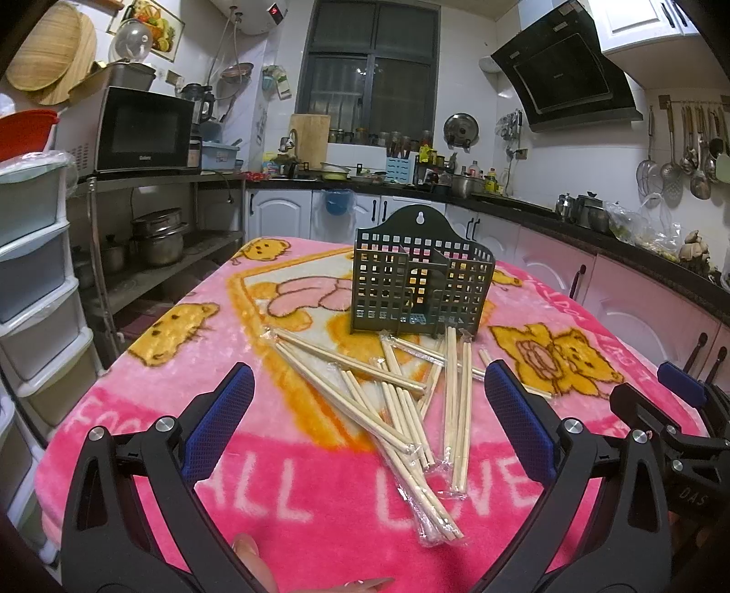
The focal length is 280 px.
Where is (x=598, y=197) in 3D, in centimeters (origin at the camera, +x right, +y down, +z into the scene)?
(110.8, -43.9, 93.5)

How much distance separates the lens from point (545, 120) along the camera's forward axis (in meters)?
1.170

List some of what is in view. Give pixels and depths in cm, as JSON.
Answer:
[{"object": "pink plush cartoon-bear blanket", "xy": [160, 392], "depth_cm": 20.1}]

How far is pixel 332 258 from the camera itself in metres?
0.655

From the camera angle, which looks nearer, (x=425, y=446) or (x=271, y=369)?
(x=425, y=446)

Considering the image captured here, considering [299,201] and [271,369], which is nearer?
[271,369]

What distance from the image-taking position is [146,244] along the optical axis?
821mm

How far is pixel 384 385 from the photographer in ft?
0.843

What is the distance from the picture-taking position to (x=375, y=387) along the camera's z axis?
26.1 centimetres

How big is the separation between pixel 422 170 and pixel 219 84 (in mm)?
1666

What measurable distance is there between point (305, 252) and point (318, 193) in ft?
3.396

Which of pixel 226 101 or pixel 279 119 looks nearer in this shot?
pixel 226 101

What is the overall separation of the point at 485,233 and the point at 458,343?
0.986 metres

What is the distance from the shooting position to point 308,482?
15.6cm

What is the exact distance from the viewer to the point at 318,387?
0.815 ft

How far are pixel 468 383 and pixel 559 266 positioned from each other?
62.9 cm

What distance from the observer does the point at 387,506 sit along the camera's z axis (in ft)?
0.470

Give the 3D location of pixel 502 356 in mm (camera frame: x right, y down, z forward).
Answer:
(175, 85, 322)
